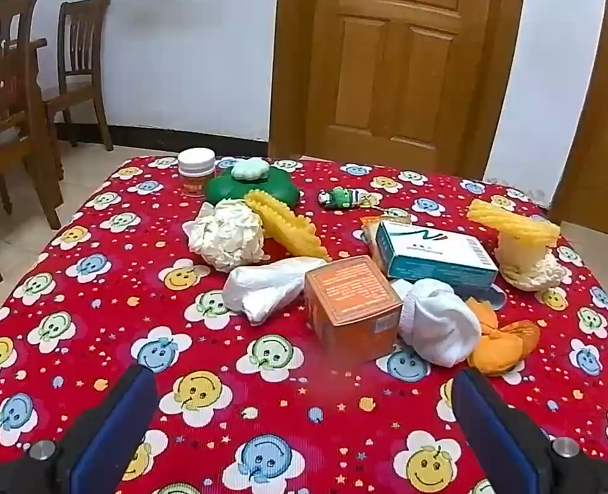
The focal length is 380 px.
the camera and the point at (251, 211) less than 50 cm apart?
Yes
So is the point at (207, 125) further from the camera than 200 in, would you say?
No
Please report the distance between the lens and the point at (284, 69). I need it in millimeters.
1516 mm
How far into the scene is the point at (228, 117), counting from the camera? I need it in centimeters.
172.7 cm
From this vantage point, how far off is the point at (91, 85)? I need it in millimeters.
1657 mm
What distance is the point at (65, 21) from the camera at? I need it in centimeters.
156.8 cm
